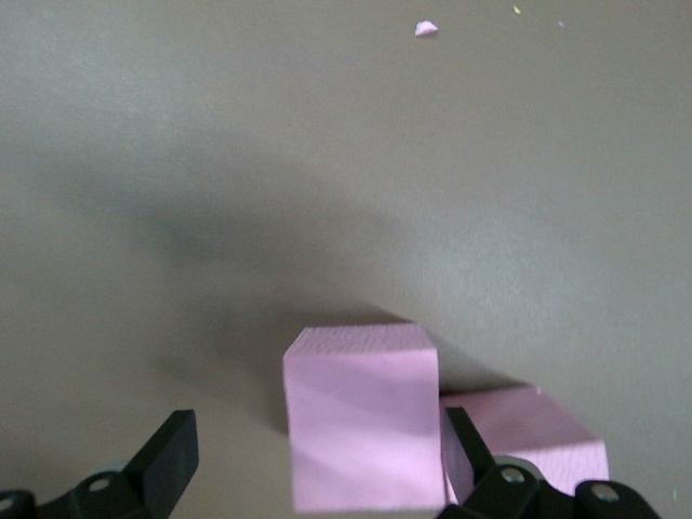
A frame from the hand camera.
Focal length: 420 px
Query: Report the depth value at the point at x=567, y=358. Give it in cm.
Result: 21.0 centimeters.
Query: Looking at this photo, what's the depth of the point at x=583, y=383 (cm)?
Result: 21.0 centimeters.
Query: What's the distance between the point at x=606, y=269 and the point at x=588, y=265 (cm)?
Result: 0.9 centimeters.
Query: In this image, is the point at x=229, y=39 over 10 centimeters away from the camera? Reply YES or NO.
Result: YES.
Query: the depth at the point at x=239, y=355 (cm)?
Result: 21.7 centimeters.
